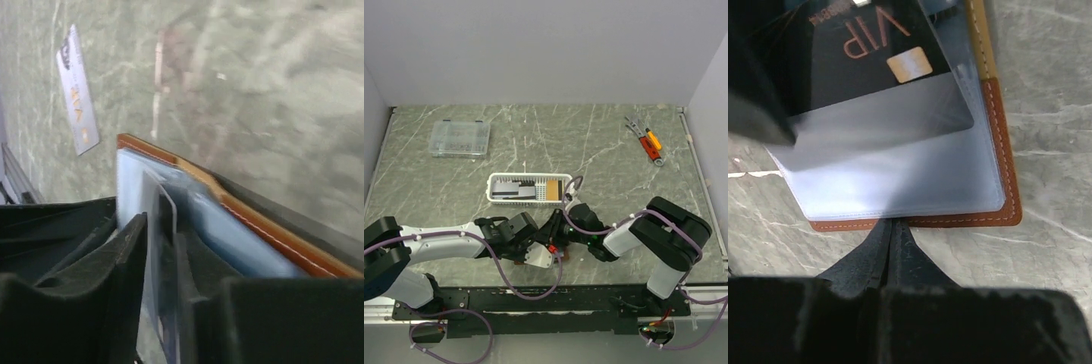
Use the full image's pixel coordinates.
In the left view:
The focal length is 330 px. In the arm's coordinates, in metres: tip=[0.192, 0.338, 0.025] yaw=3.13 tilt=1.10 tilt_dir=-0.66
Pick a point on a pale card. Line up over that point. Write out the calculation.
Pale card: pixel (77, 103)
Going straight down, the gripper lands at: (161, 221)
Gap right in the picture ≈ -0.137 m
Gap up in the picture ≈ 0.044 m
Picture right, in the arm's axes = (cos(yaw), sin(yaw)) = (cos(3.13), sin(3.13)) = (-1.000, 0.012)
Picture up, in the arm's axes = (-sin(yaw), cos(yaw)) = (-0.012, -1.000)
Move = gap right × picture right + gap up × picture up = -0.137 × (-1.000, 0.012) + 0.044 × (-0.012, -1.000) = (0.136, -0.046) m
Goal = tip + move = (0.192, 0.338) + (0.136, -0.046) = (0.328, 0.292) m
Distance to move = √(0.136² + (-0.046)²) = 0.144 m
Lined up before moving (within 0.02 m)? 0.144 ≥ 0.02, so no
